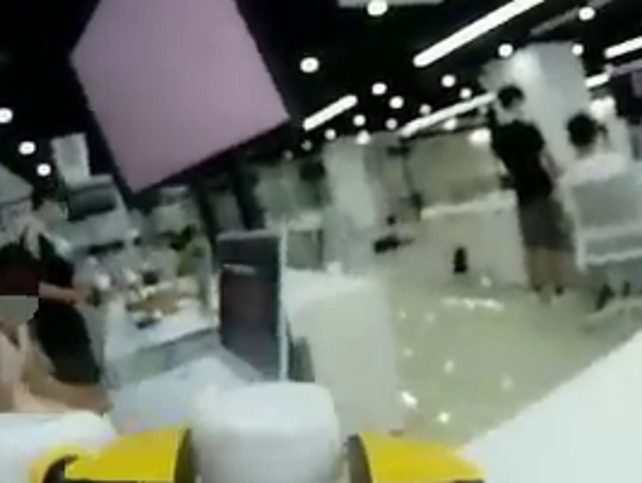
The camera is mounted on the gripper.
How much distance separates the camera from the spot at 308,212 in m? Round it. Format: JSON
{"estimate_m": 5.7}

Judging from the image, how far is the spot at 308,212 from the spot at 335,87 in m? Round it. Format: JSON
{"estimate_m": 1.4}

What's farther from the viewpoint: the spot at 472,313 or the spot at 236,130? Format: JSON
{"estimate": "spot at 472,313"}

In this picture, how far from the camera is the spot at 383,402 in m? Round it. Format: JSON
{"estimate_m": 2.2}

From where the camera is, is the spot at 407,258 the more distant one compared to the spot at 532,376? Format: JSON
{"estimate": true}

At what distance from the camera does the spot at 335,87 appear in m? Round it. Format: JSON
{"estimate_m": 5.6}

